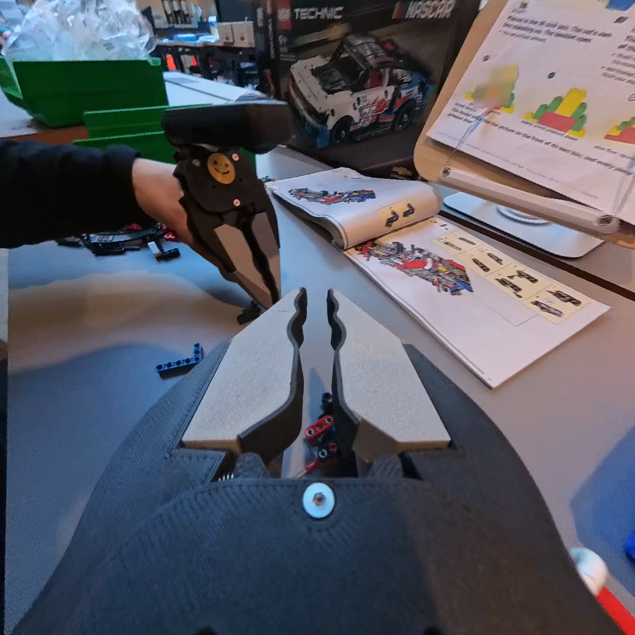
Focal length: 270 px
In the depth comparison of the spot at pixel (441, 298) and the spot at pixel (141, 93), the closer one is the spot at pixel (441, 298).
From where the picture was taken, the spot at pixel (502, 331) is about 277 millimeters away.
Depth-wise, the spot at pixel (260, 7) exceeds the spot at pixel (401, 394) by 470 millimeters.
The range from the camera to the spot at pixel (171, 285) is 329 millimeters.
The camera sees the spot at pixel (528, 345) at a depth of 265 millimeters.
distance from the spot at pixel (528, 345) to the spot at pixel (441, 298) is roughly 93 millimeters
